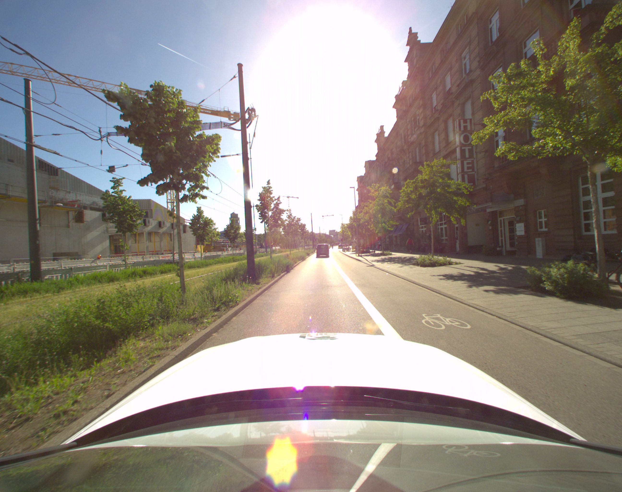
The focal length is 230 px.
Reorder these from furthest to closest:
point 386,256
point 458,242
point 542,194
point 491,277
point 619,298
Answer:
1. point 386,256
2. point 458,242
3. point 542,194
4. point 491,277
5. point 619,298

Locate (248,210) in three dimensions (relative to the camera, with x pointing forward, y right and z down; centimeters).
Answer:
(1045, -303, -152)

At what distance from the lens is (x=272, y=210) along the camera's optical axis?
1579 cm

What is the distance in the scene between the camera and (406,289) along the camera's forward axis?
25.0 ft

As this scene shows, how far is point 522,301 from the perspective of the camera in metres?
5.31

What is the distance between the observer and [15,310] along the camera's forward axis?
7096mm

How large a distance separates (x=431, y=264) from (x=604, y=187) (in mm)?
7413

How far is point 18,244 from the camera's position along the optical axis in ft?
74.8

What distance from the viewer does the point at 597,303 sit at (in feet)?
16.2

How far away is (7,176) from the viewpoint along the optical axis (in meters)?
22.3

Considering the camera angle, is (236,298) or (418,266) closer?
(236,298)

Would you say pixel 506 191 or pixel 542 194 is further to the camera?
pixel 506 191

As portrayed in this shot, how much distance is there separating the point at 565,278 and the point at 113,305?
31.5 feet

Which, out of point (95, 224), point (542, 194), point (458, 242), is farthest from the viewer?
point (95, 224)

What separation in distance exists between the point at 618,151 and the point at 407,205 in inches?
343

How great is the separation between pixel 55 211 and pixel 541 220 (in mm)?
43351

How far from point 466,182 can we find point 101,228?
1617 inches

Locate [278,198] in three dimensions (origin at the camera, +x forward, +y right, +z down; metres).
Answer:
(15.80, -2.49, -3.08)

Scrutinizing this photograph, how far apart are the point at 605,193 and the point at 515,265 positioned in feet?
14.4

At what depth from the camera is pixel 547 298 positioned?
5365 mm

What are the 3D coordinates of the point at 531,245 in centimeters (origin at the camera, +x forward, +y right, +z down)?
(1277, 1184, 3)

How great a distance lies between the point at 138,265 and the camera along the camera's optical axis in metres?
17.8

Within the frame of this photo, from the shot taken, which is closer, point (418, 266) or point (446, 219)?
point (418, 266)
